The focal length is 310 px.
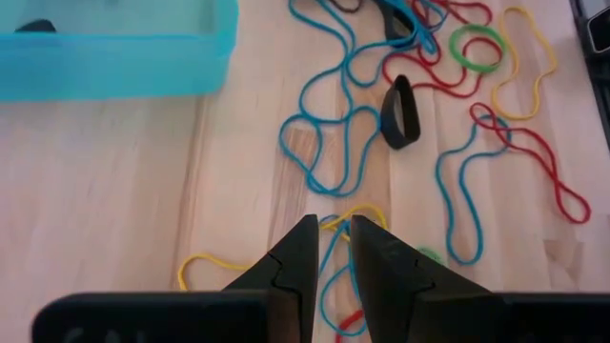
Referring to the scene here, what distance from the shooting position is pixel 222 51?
0.17 meters

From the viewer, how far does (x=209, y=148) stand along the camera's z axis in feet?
0.68

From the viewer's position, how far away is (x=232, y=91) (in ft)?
0.73

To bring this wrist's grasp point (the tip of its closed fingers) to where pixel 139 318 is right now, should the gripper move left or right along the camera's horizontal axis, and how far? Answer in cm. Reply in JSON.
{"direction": "left", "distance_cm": 2.9}

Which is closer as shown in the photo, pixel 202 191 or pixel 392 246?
pixel 392 246

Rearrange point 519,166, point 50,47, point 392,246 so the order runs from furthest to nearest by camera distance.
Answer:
point 519,166 → point 50,47 → point 392,246

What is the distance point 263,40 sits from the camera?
0.24m

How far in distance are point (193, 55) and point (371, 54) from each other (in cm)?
15.2

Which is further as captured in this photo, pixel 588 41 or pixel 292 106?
pixel 588 41

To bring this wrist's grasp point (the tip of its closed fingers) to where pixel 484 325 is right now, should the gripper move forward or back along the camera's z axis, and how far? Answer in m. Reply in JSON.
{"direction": "back", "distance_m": 0.071}

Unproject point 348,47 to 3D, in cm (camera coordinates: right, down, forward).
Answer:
(3.4, -10.6, 25.7)

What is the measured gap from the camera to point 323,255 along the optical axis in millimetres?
203

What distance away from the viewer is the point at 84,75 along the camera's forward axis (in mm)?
168

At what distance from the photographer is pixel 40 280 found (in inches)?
6.53

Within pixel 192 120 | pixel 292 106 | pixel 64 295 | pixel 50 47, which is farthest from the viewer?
pixel 292 106

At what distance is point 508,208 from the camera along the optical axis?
24.8 cm

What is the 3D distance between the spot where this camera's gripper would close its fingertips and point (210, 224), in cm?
11.1

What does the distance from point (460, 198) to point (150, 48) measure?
23.2cm

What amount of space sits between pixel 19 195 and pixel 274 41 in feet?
0.64

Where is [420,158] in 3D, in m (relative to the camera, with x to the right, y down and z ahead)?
(0.089, -0.012, 0.242)

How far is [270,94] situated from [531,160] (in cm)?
23.1

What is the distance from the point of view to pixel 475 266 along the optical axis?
0.743 ft

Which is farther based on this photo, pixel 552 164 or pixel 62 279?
pixel 552 164

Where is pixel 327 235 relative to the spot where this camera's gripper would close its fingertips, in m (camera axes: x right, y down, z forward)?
(0.003, 0.022, 0.098)

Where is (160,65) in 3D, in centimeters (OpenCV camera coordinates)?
(-8.2, -6.1, 17.2)

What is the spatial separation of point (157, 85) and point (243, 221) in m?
0.10

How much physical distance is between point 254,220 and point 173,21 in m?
0.16
